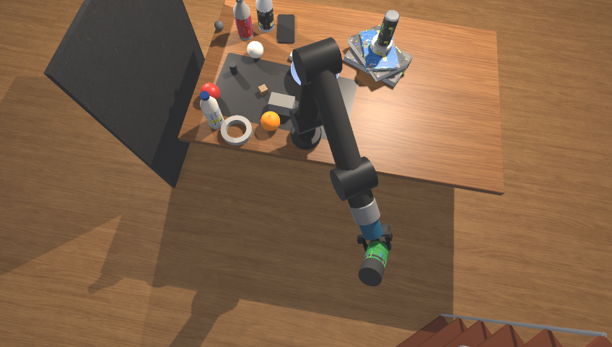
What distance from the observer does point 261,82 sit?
132.4 centimetres

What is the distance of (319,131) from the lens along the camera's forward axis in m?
1.214

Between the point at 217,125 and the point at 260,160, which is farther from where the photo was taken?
the point at 260,160

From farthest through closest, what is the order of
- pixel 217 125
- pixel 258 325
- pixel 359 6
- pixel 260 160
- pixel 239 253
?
pixel 359 6 → pixel 260 160 → pixel 239 253 → pixel 258 325 → pixel 217 125

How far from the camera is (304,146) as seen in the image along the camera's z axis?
1.195 meters

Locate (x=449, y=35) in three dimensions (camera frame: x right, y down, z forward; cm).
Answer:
(63.7, -61.4, 144.5)

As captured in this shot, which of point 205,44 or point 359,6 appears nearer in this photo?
point 205,44

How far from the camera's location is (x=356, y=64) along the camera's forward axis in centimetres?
135.5

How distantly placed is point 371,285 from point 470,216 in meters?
1.325

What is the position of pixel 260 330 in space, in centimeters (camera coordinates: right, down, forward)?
(-22.9, 79.7, 165.2)

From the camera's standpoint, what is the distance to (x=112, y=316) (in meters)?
1.654

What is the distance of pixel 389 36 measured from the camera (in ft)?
4.000

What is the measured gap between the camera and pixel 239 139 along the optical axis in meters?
1.204

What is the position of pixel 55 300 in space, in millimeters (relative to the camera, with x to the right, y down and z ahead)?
(-1285, 651, 1672)

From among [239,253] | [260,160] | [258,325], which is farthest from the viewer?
[260,160]

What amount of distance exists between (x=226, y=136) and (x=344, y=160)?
56.5 cm

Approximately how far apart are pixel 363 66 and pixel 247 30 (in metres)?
0.504

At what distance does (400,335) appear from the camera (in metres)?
1.664

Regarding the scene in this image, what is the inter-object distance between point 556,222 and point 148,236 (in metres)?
2.339

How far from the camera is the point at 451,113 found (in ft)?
4.274

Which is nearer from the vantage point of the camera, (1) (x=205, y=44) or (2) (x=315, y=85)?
(2) (x=315, y=85)

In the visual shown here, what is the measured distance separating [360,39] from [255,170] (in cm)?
97.1

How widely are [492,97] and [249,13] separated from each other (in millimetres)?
1043
